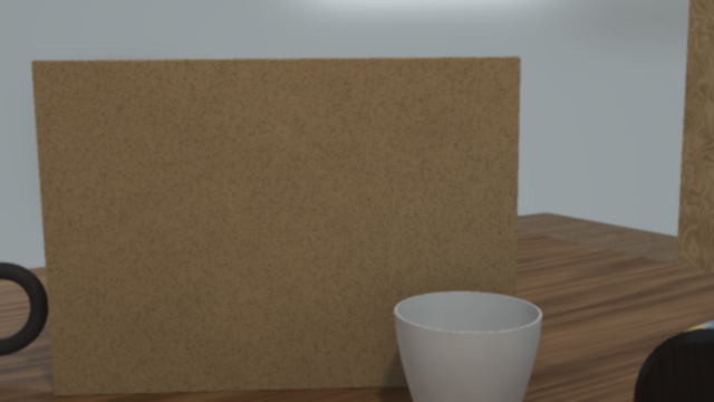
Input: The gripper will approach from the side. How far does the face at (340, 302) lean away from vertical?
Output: 0 degrees
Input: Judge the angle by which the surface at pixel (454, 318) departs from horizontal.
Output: 81 degrees
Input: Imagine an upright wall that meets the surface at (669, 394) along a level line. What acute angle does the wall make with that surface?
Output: 0 degrees
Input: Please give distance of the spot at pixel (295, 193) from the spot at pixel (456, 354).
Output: 12.3 cm
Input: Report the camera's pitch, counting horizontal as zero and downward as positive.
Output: 8 degrees
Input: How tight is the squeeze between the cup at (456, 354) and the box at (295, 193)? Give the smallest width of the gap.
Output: 1.0 cm
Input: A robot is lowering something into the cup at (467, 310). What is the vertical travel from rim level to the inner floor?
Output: 5.3 cm
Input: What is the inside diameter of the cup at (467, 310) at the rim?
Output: 6.8 cm
